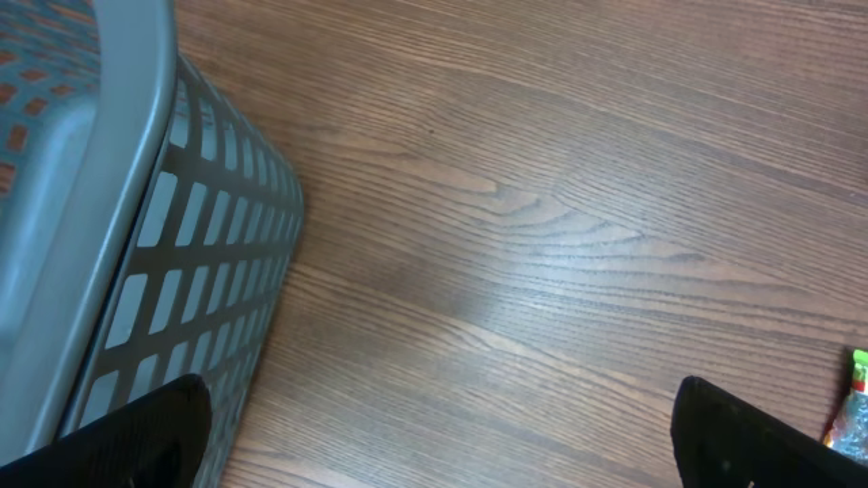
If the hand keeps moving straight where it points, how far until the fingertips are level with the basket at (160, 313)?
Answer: 7.8 centimetres
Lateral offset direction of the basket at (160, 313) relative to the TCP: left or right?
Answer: left
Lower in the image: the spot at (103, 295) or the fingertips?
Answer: the fingertips
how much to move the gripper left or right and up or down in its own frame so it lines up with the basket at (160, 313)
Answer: 11.3 centimetres to the left, 3.2 centimetres down
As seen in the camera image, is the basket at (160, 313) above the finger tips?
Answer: yes
